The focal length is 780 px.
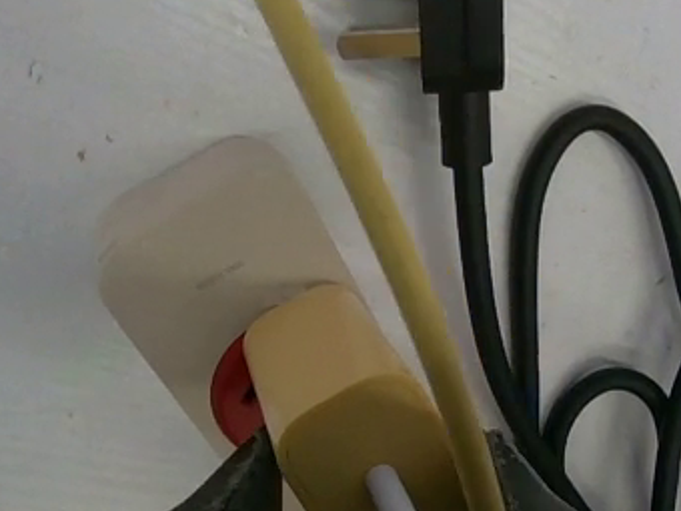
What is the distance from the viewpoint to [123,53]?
17.1 centimetres

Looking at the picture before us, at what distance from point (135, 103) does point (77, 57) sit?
0.014 m

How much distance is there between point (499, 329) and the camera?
20.5cm

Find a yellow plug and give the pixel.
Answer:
[357, 429]

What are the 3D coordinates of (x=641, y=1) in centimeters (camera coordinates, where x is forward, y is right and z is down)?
(19.8, 7.8, -6.5)

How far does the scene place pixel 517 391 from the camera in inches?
8.33

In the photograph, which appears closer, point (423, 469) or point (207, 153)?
point (423, 469)

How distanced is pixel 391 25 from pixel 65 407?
11.8 cm

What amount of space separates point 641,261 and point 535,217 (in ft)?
0.150

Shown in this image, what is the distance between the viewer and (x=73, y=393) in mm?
191

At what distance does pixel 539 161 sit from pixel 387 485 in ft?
0.344

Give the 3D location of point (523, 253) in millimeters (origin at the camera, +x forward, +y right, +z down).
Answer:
(203, 49, -1)

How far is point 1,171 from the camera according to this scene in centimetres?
17.2

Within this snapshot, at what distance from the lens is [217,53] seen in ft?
0.576

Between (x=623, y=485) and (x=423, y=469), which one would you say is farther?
(x=623, y=485)

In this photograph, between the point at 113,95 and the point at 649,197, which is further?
the point at 649,197

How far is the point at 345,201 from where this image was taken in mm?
194

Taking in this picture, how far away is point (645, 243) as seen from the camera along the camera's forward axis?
22.1 cm

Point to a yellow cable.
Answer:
(357, 167)
